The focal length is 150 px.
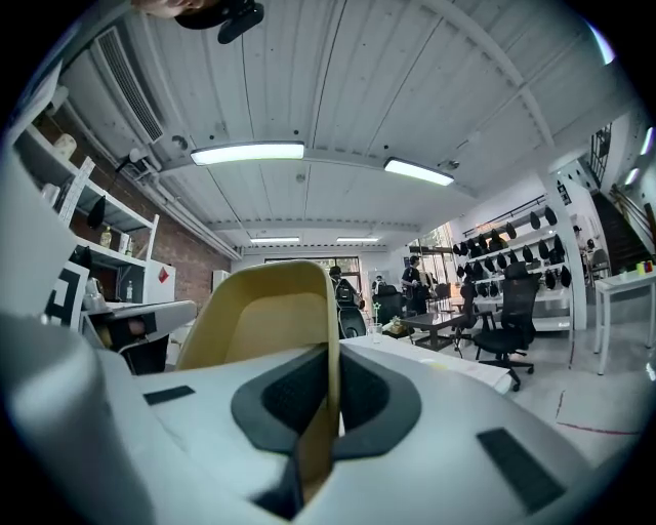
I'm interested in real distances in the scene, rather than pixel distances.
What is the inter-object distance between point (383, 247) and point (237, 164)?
4.931m

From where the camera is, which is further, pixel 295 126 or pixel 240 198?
pixel 240 198

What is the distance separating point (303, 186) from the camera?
2.460m

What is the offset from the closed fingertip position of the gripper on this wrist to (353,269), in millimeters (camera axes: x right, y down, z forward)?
(757, 45, 5021)

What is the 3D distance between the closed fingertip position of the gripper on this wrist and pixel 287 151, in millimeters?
1820

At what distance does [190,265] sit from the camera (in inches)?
103.13

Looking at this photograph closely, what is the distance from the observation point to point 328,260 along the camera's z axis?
505.9 cm

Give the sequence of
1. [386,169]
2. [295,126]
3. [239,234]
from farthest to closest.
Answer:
[239,234] > [386,169] > [295,126]

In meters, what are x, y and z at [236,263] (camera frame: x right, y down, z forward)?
(-3.108, -0.108, 4.653)

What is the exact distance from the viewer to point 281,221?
3.543 metres

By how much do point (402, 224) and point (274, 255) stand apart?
407.7 centimetres

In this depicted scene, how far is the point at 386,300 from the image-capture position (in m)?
2.481

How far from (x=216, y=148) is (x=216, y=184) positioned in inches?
44.12

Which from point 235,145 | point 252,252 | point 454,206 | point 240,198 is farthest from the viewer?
point 252,252

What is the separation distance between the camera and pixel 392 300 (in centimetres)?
246.8

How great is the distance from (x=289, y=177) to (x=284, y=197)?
53.5 centimetres

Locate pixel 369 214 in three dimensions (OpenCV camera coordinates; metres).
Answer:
(0.952, -1.261, 3.632)

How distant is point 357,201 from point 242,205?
233.4 cm

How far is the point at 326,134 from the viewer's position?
154.6 centimetres

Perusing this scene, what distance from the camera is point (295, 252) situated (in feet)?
16.308

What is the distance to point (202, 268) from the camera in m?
3.097

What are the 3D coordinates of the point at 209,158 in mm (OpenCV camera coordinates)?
(-1285, -1147, 1199)

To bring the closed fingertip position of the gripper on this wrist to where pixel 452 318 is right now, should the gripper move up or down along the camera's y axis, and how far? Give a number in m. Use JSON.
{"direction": "down", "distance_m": 0.554}

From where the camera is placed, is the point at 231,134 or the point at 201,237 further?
the point at 201,237

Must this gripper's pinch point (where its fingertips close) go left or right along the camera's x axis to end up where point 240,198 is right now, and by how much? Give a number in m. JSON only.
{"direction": "left", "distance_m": 1.669}

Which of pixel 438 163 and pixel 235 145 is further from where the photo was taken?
pixel 438 163

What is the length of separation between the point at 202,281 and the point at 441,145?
5.257m
